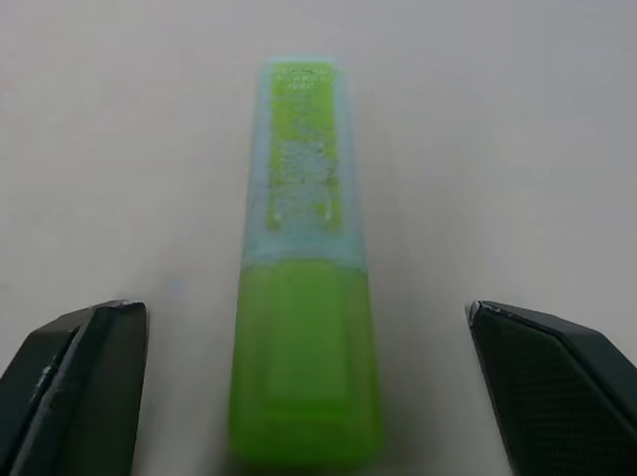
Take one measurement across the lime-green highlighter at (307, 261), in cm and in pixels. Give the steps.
Real size ≈ 2.2 cm
Edges: (242, 261), (365, 261)
Size in the image = 365 - 242 = 123 px
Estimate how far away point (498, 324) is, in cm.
8.4
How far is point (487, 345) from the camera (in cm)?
8.7
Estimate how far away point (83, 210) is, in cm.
12.0
